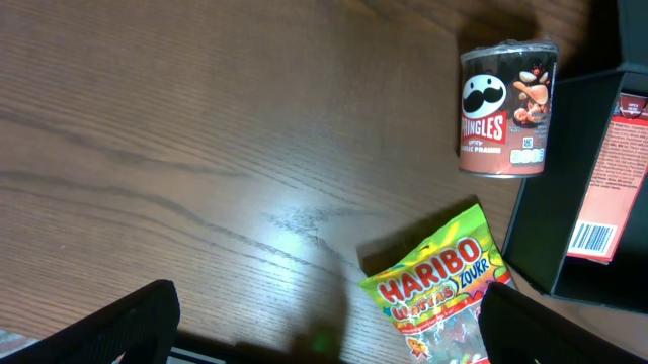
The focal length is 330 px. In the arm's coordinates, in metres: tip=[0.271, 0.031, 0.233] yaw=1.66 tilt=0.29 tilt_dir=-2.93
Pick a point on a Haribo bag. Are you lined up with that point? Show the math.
Haribo bag: pixel (426, 292)
Spot straight below the gripper: (334, 176)
Error right in the picture: about 0.093 m
Error up in the picture: about -0.111 m
Picture right, in the arm's axes = (cos(yaw), sin(yaw)) = (cos(1.66), sin(1.66)) = (-0.089, 0.996)
Picture up, in the arm's axes = (-sin(yaw), cos(yaw)) = (-0.996, -0.089)
Move = error right * picture right + error up * picture up = 0.093 * (-0.089, 0.996) + (-0.111) * (-0.996, -0.089) = (0.102, 0.103) m
Goal = tip + move = (0.271, 0.031) + (0.102, 0.103) = (0.373, 0.134) m
Distance to move = sqrt(0.102^2 + 0.103^2) = 0.145 m
Lined up (within 0.02 m)? 0.145 >= 0.02, so no
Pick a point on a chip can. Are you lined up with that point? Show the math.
Chip can: pixel (509, 70)
Spot straight below the gripper: (334, 176)
Error right in the picture: about 0.132 m
Error up in the picture: about 0.094 m
Picture right, in the arm's axes = (cos(yaw), sin(yaw)) = (cos(1.66), sin(1.66)) = (-0.089, 0.996)
Picture up, in the arm's axes = (-sin(yaw), cos(yaw)) = (-0.996, -0.089)
Move = error right * picture right + error up * picture up = 0.132 * (-0.089, 0.996) + 0.094 * (-0.996, -0.089) = (-0.105, 0.123) m
Goal = tip + move = (0.271, 0.031) + (-0.105, 0.123) = (0.166, 0.154) m
Distance to move = sqrt((-0.105)^2 + 0.123^2) = 0.162 m
Lined up (within 0.02 m)? 0.162 >= 0.02, so no
